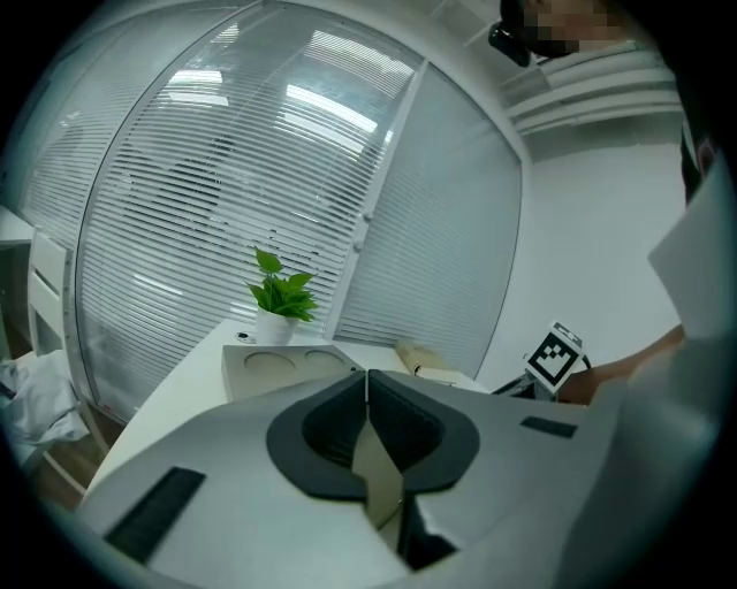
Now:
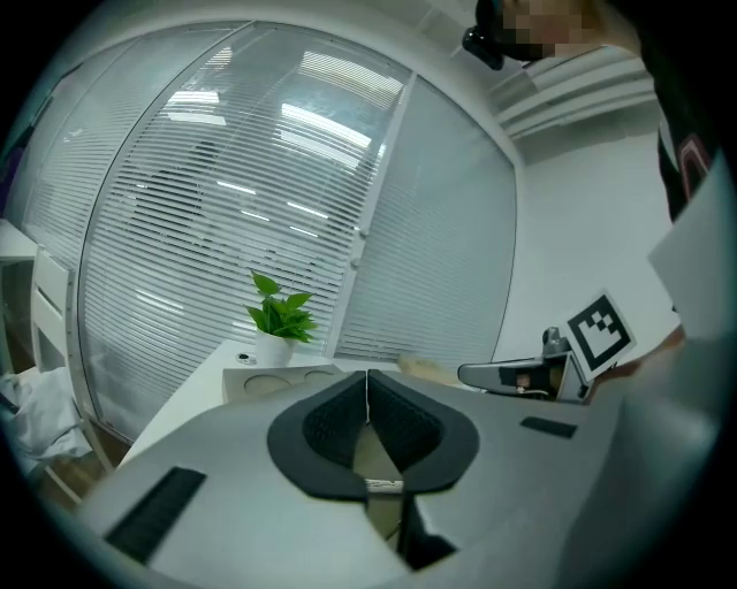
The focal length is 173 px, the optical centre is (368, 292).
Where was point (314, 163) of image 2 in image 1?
[321, 144]
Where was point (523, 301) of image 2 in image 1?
[521, 296]
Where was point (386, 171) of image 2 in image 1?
[392, 158]
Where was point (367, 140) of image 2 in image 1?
[374, 126]
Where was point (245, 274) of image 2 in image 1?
[246, 253]
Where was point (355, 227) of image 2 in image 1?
[359, 210]
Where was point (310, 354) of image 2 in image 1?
[309, 336]
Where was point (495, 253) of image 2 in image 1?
[497, 246]
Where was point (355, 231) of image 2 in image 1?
[359, 215]
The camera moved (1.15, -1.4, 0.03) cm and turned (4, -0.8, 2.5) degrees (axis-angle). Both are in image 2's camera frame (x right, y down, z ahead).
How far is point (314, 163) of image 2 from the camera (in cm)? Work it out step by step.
Match in image 1: (321, 144)
Lens distortion: too large to triangulate
Depth by eye: about 48.3 cm
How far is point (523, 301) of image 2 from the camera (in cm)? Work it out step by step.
Match in image 1: (521, 296)
Lens distortion: too large to triangulate
Depth by eye: about 93.7 cm
